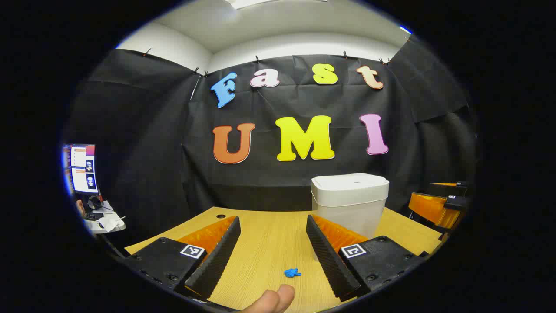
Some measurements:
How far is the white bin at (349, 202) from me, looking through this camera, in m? 0.235 meters, roughly.
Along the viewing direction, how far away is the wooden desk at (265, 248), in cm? 37.1 centimeters from the camera.
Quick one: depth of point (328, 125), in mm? Depth: 744 millimeters.
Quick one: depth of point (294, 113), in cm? I'd estimate 78.0 centimeters.
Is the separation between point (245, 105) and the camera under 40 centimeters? no
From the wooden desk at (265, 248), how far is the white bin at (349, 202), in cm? roughly 32.4 centimeters
